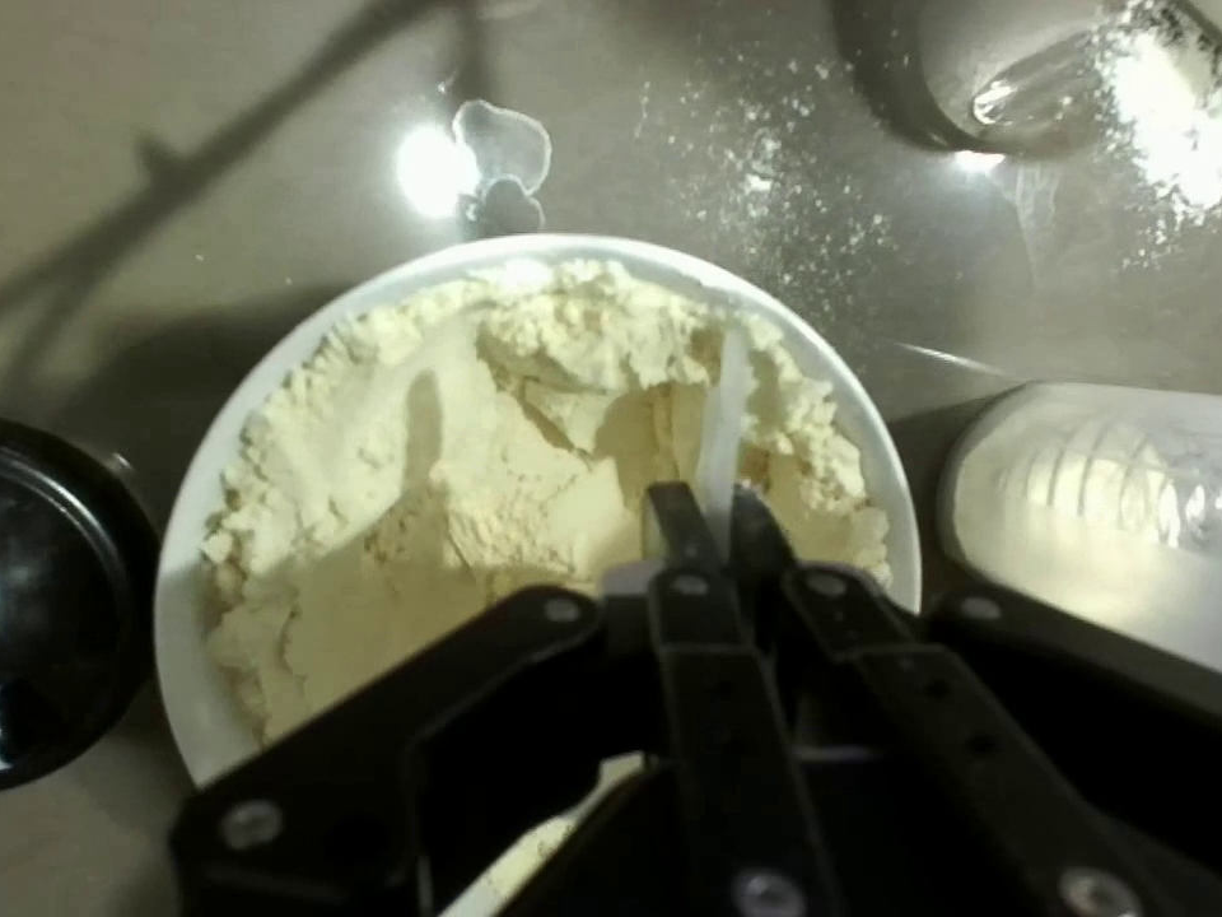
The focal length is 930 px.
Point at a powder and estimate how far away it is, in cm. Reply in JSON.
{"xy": [461, 447], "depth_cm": 21.3}
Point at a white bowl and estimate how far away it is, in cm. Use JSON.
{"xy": [217, 740], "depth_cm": 19.0}
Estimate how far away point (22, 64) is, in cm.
22.1
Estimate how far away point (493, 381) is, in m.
0.212
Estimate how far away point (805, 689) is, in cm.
12.3
